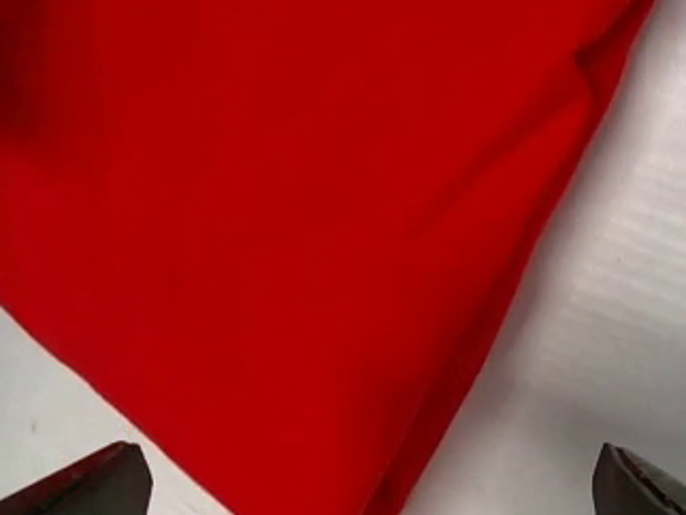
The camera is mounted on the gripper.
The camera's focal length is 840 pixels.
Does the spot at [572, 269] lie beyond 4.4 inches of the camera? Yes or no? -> Yes
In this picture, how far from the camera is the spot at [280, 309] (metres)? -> 0.260 metres
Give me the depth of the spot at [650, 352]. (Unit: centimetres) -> 22.1 centimetres
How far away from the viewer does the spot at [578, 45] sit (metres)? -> 0.191 metres
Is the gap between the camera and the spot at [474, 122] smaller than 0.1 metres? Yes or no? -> No
